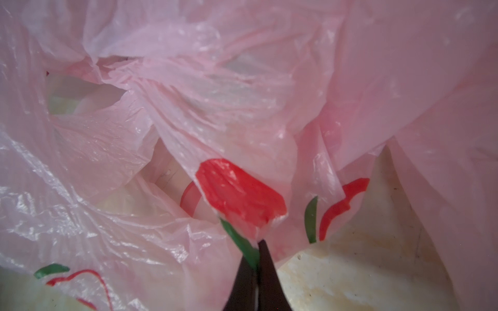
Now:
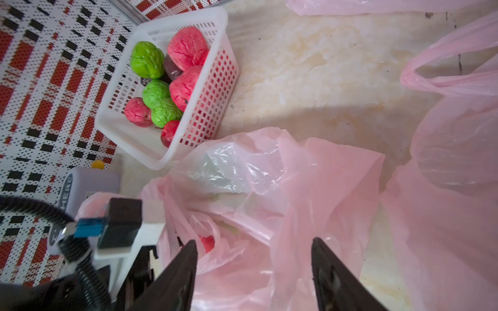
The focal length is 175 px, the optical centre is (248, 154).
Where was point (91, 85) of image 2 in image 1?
out of view
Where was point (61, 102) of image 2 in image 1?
out of view
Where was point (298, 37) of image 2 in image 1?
out of view
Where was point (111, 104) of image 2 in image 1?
out of view
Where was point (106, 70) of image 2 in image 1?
out of view
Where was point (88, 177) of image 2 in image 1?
out of view
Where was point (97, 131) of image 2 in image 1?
out of view
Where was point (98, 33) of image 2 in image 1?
out of view
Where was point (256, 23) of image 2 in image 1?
out of view
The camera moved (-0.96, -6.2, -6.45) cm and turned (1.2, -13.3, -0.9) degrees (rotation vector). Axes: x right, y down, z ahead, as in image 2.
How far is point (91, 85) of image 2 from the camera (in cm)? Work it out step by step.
Match in image 1: out of view, so can't triangulate
Depth ~ 56.2 cm
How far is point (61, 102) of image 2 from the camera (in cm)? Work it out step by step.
Match in image 1: out of view, so can't triangulate
Depth ~ 51.0 cm
